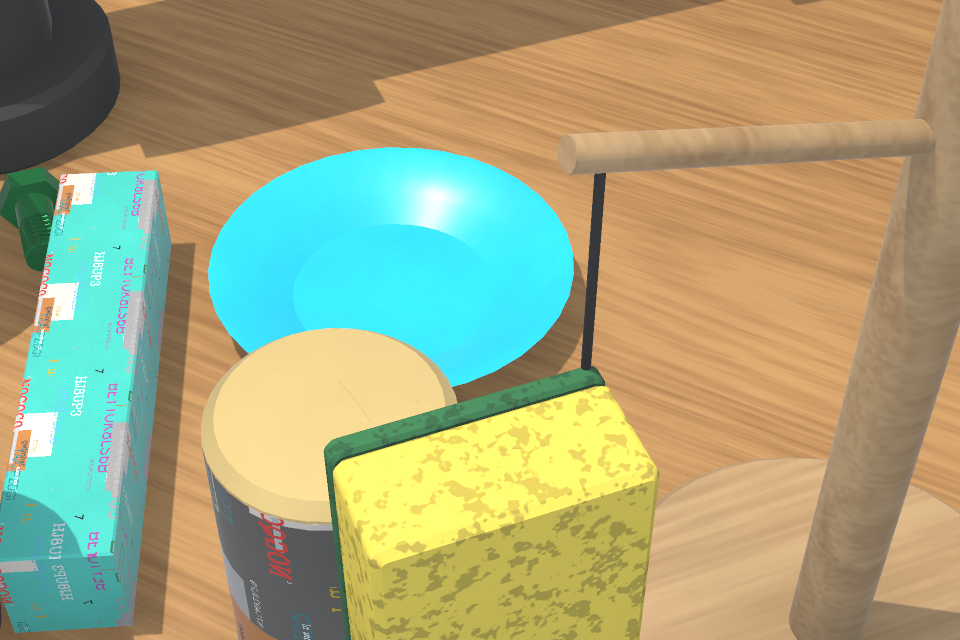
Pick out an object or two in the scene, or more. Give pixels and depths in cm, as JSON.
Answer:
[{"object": "box", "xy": [87, 409], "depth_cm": 53.1}, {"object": "bolt", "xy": [31, 210], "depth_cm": 63.7}]

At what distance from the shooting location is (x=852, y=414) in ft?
1.39

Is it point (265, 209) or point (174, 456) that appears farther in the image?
point (265, 209)

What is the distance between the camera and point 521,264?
628 mm

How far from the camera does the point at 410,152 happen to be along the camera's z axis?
2.183ft

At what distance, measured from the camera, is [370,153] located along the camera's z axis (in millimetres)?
665

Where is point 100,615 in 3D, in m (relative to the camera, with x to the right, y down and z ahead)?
(-0.126, 0.098, 0.511)

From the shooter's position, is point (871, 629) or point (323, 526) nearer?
point (323, 526)

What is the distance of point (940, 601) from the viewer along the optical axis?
1.667 feet

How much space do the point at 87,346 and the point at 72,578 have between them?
0.09 metres

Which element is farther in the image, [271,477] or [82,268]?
[82,268]

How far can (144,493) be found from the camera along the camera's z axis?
0.55 meters

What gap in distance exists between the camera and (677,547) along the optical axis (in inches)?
20.61

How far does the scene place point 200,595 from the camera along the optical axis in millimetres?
526

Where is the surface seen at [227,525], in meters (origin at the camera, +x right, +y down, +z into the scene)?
(-0.072, 0.059, 0.440)

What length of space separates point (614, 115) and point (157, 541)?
30.3cm

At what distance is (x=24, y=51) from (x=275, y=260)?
0.16 meters

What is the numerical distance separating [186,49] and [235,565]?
0.37 meters
